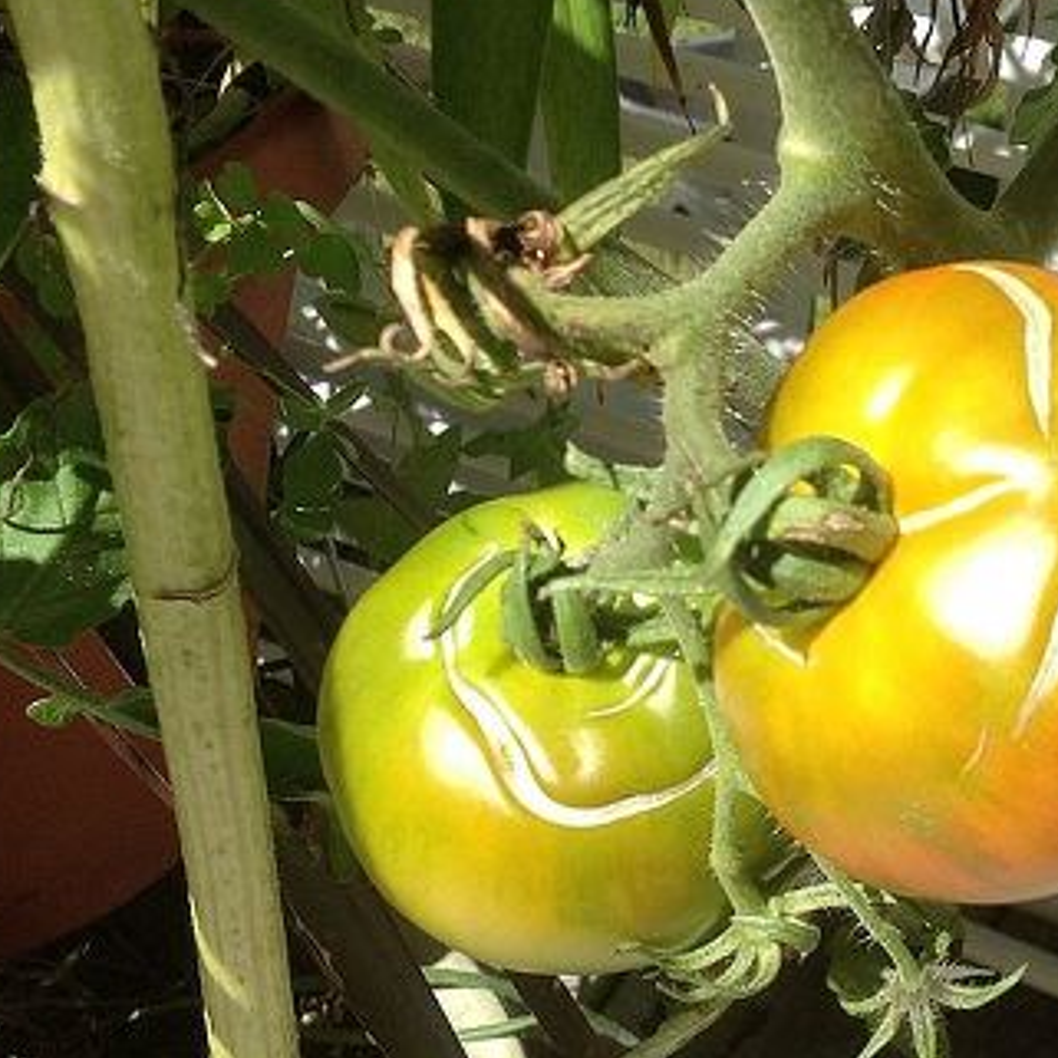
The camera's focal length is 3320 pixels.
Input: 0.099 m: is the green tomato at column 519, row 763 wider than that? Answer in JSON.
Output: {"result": false}
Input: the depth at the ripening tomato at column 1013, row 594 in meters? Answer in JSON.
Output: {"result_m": 0.422}
